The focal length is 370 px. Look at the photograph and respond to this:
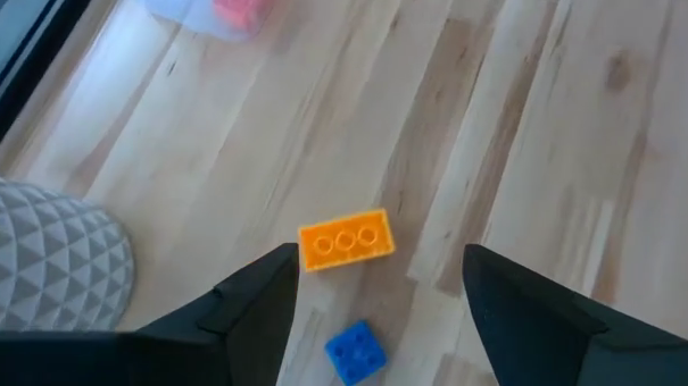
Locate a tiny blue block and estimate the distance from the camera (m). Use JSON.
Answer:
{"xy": [357, 353], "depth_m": 0.244}

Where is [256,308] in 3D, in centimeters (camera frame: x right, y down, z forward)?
(-1.7, 2.2, 7.0)

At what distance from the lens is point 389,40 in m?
0.32

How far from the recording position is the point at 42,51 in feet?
1.08

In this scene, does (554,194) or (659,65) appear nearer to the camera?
(554,194)

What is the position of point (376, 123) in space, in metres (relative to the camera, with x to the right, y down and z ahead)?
(0.027, -0.057, 0.300)

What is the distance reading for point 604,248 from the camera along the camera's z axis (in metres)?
0.27

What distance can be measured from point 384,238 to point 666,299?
20.9cm

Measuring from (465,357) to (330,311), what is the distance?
0.10 metres

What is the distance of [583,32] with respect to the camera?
31.0cm

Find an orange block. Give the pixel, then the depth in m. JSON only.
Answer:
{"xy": [346, 240], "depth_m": 0.261}

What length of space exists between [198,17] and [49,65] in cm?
14.2

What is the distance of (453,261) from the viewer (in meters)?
0.27

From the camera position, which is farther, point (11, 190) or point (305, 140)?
point (305, 140)

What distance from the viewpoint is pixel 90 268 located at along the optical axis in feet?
0.77

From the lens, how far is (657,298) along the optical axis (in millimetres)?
256

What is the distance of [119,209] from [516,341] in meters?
0.31

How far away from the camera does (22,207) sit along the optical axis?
20.3 centimetres

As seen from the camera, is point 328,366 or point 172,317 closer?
point 172,317
